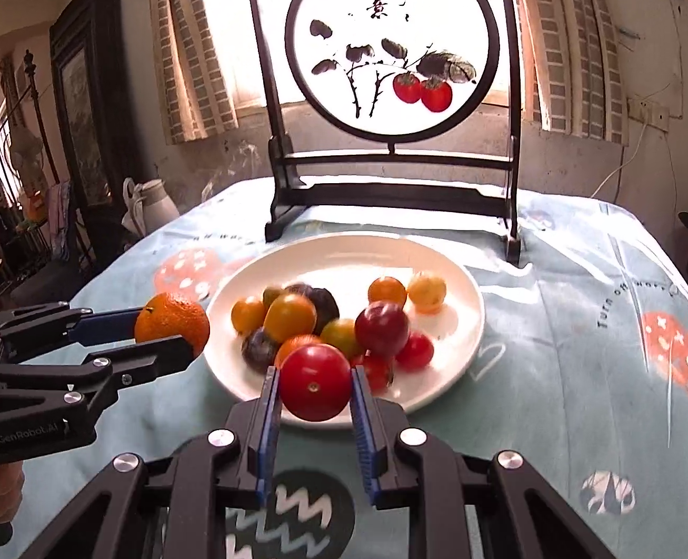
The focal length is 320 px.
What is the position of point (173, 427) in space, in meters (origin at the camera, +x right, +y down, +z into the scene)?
(-0.137, 0.120, 0.217)

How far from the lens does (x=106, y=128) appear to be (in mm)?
1070

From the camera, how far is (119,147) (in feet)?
3.848

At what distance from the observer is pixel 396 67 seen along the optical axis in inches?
13.71

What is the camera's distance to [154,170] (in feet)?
4.490

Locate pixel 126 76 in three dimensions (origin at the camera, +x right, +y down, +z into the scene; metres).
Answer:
(-1.020, -1.012, 1.068)

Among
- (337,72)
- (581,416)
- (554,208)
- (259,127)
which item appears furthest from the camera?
(259,127)

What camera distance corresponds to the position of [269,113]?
430 millimetres

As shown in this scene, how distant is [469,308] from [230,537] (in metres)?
0.261

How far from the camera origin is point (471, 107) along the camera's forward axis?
0.329m

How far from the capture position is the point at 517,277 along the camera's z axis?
1.120ft

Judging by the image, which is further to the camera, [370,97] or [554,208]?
[554,208]

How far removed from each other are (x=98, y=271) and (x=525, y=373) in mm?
2188

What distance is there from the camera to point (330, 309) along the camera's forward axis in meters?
0.276

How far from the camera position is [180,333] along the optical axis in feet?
0.469

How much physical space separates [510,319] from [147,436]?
346mm

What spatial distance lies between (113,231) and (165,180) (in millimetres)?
411

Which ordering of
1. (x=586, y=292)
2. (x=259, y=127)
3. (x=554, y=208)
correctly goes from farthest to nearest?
(x=259, y=127)
(x=554, y=208)
(x=586, y=292)

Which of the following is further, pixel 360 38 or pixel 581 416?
pixel 360 38

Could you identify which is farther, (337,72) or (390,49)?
(337,72)

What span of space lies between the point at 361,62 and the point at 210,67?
2.876 feet

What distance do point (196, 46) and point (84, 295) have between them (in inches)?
39.68

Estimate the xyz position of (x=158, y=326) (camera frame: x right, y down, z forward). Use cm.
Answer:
(-9.2, 2.3, 14.0)
